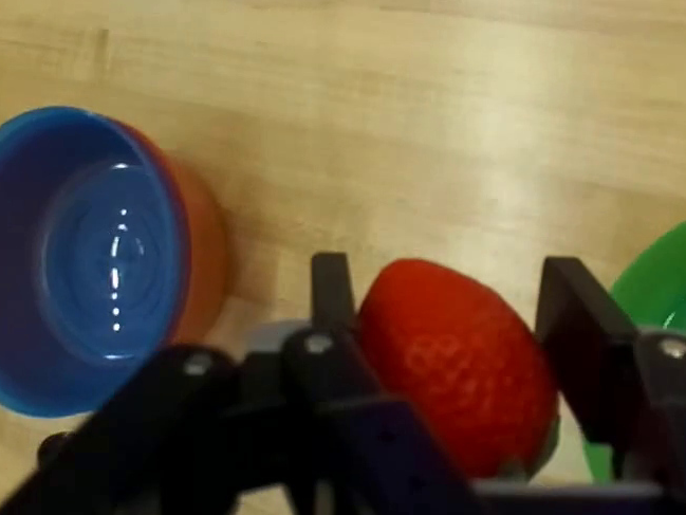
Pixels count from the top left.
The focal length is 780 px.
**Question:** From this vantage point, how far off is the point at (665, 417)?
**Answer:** 0.102m

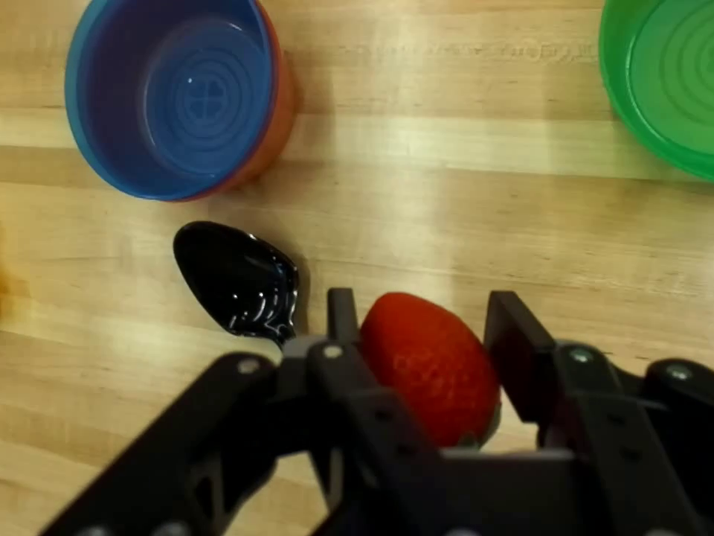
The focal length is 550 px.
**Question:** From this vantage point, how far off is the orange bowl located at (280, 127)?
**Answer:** 0.284m

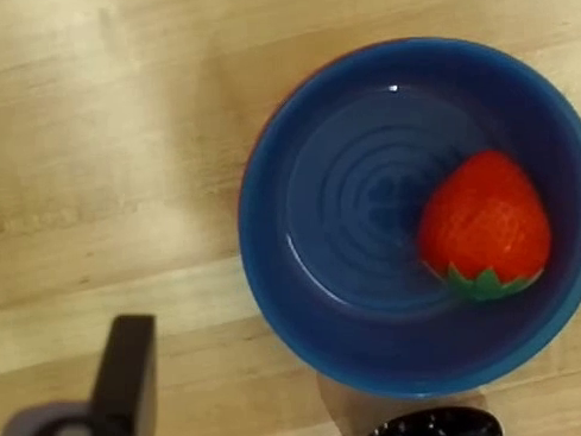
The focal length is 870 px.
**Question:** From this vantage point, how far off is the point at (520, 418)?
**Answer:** 0.366m

